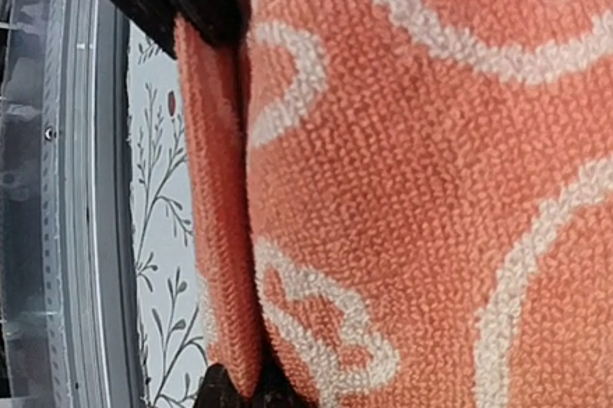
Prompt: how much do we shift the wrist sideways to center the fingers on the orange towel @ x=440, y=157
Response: About 25 millimetres to the right, I think.

